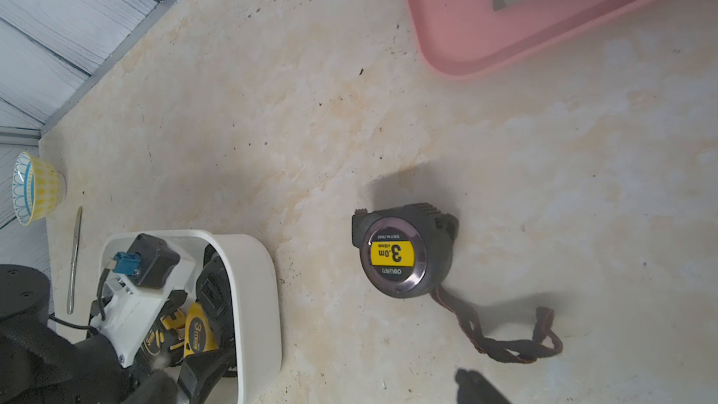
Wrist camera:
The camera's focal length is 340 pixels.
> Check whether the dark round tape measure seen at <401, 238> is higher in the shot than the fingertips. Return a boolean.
True.
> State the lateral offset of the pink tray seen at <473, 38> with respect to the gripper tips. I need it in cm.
Should be 10.3 centimeters to the right.
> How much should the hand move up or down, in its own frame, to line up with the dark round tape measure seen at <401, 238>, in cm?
You'd move 4.4 centimeters down.
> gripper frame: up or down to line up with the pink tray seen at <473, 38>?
You'd move up.
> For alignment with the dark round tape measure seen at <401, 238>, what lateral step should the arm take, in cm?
5.3 centimeters to the right.
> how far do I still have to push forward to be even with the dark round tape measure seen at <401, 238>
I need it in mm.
Around 125 millimeters to go.
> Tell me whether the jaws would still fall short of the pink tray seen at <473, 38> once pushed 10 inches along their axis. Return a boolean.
false
